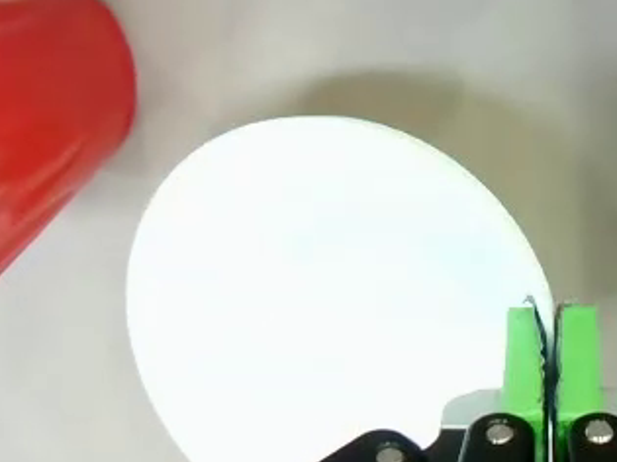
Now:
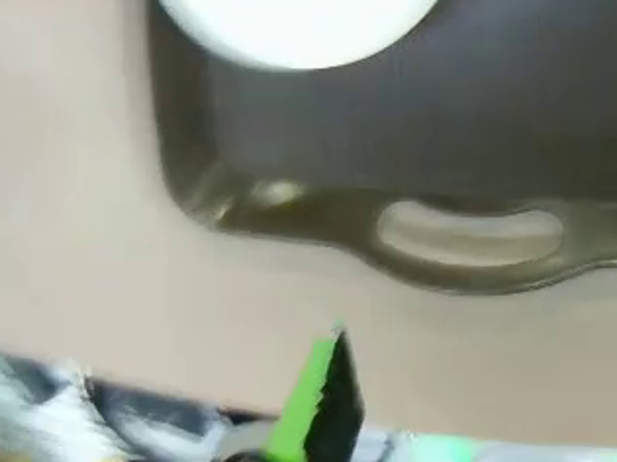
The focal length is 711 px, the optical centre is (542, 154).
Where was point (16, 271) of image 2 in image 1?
out of view
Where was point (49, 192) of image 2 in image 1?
out of view
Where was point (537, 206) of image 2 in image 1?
out of view
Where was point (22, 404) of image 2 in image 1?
out of view
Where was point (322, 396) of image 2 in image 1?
on the gripper
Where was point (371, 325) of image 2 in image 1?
out of view
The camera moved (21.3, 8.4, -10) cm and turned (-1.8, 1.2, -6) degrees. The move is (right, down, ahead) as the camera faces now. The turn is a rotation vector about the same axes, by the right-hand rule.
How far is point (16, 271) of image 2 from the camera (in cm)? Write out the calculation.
Match in image 1: out of view, so can't triangulate
Estimated depth ≈ 36.1 cm
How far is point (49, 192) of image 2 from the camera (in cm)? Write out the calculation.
Match in image 1: out of view, so can't triangulate
Estimated depth ≈ 33.8 cm
